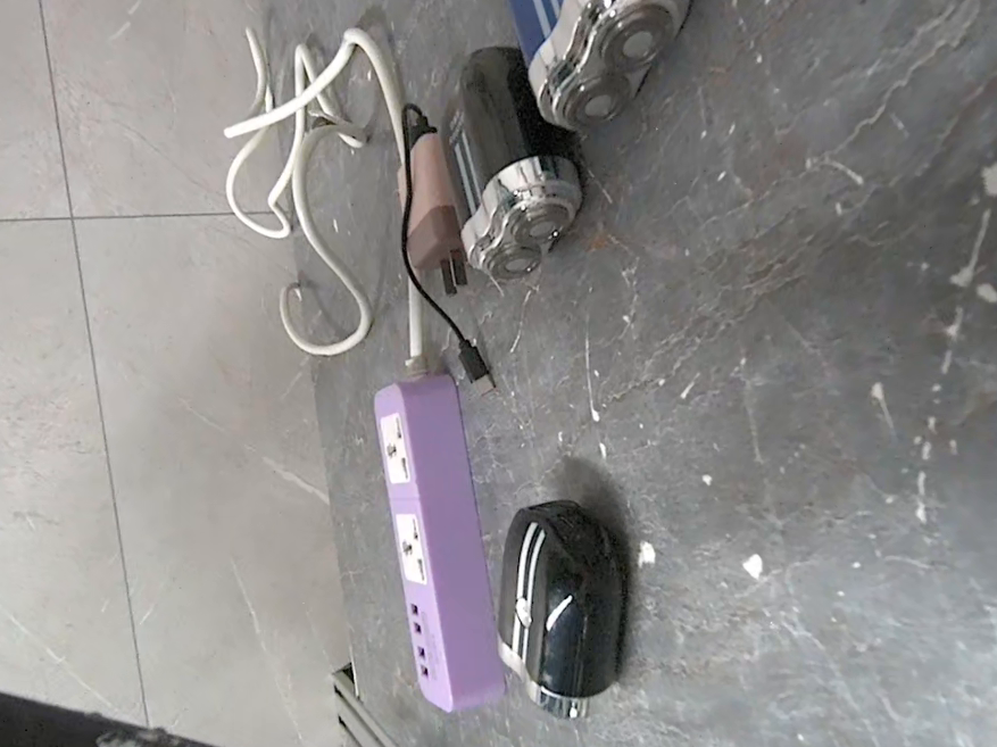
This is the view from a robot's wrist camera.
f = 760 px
Prompt: Which one is more in the foreground, the black shaver at [561, 622] or the purple power strip?
Response: The black shaver

Prompt: Give your best guess for how wide the black shaver at [561, 622] is.
Response: Approximately 46 mm

